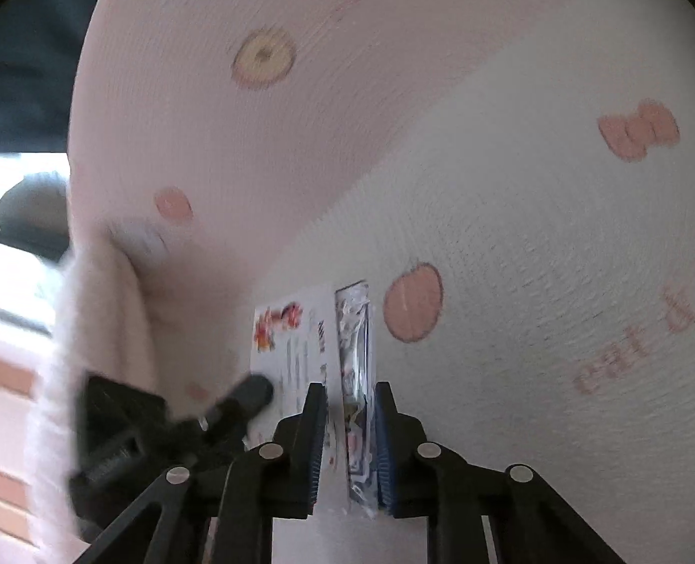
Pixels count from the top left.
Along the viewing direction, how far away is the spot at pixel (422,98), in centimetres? 24.3 centimetres from the camera.
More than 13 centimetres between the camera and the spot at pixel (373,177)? yep
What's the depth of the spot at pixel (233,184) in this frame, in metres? Roughly 0.355 metres from the viewpoint.
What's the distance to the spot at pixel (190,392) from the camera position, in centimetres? Looks like 54.5 centimetres.
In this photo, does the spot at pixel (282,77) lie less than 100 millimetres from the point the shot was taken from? nope
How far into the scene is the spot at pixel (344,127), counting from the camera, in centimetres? Depth: 27.8 centimetres.
